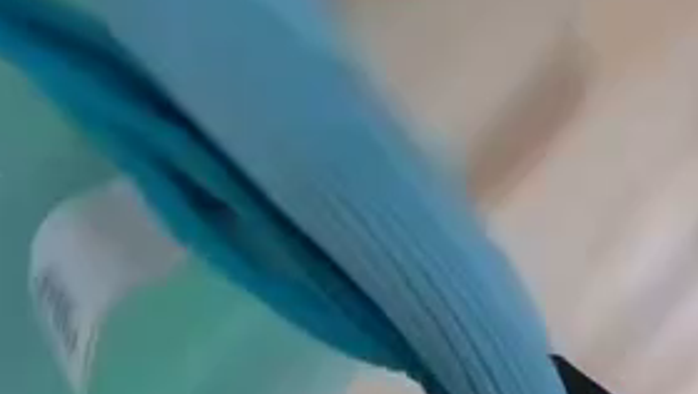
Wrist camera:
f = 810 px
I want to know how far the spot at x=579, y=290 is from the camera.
I'd estimate 360 millimeters.
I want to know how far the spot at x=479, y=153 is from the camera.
I'd estimate 318 millimeters.
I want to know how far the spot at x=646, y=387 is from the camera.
I'd estimate 397 millimeters.
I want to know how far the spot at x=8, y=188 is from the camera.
I'd estimate 251 millimeters.
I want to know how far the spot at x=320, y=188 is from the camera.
I'd estimate 89 millimeters.
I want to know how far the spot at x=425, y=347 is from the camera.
I'd estimate 79 millimeters.
